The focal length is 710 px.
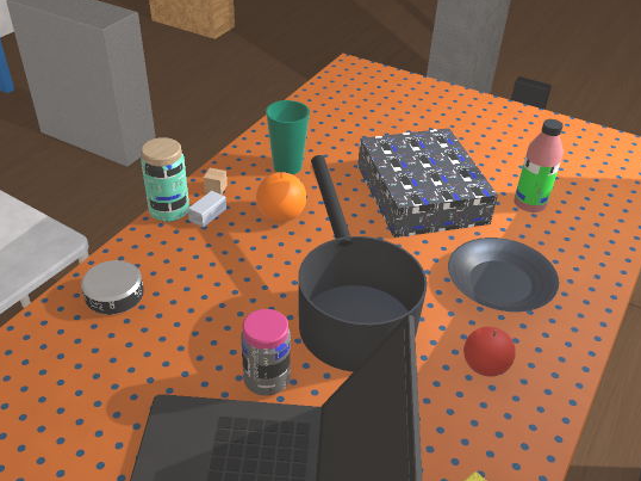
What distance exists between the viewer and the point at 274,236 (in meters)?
1.140

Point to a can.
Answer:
(112,287)

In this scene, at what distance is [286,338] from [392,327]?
0.447ft

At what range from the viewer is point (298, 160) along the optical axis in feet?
4.123

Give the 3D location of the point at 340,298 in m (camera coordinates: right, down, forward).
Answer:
(0.029, 0.086, 1.032)

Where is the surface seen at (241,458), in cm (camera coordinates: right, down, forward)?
(-9.2, 25.5, 81.4)

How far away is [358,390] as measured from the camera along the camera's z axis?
0.794m

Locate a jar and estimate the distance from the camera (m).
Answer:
[165, 179], 1.099 m

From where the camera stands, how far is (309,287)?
100.3 cm

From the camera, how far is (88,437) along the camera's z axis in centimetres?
84.1

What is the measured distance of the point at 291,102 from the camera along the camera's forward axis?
124.5cm

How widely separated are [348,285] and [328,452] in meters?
0.312

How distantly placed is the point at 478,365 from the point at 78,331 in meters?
0.545

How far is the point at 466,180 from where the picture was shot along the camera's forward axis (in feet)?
3.837

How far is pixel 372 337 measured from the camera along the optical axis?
0.888 metres

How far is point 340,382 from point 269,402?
0.329 feet
